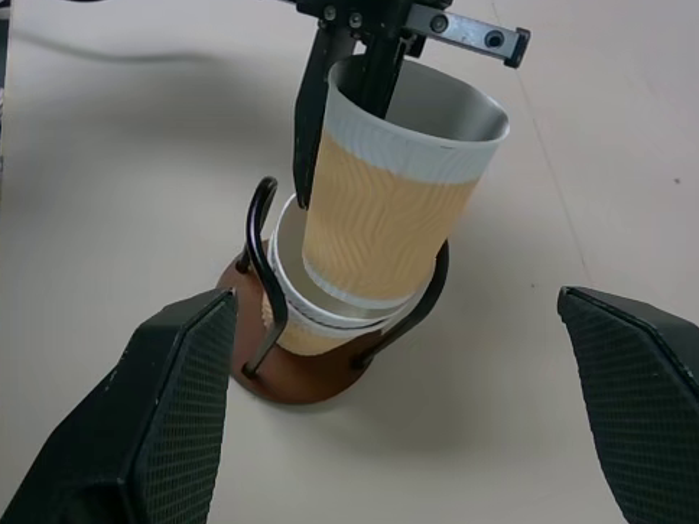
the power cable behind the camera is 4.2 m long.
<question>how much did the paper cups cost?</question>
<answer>i can't tell the price from a photo.</answer>
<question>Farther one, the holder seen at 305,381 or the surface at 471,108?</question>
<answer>the holder seen at 305,381</answer>
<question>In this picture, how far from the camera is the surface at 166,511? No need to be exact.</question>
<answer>~66 mm</answer>
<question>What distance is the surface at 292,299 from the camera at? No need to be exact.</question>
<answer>~266 mm</answer>
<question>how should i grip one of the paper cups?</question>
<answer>gently, so it doesn't get crushed</answer>
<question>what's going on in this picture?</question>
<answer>a black gripper is holding a tan and white paper cup partly inside another cup, which sits in a holder with a brown base and curved black rods on a pale surface.</answer>
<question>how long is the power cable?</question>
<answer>4.2 m</answer>
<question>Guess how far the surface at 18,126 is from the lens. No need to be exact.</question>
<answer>~359 mm</answer>
